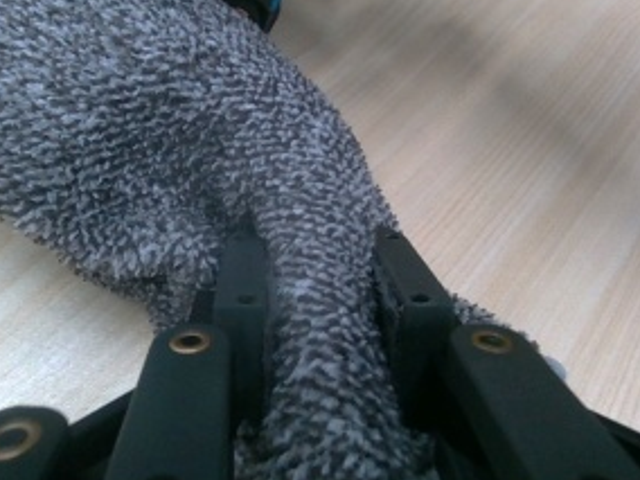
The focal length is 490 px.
The grey microfibre cloth seen at (158, 156) to the point at (280, 465), how far? Answer in inches. Digits only.
2

Has the grey microfibre cloth seen at (158, 156) got more than 2 inches of space between it and the camera?
yes

Is it the point at (611, 350) or the point at (289, 255) that's closer to the camera?
point at (289, 255)

what is distance of the point at (206, 120) to the camera
Answer in inches. Digits only.
4

I need to know if the point at (348, 14) is closer than 3 inches to the camera.
no

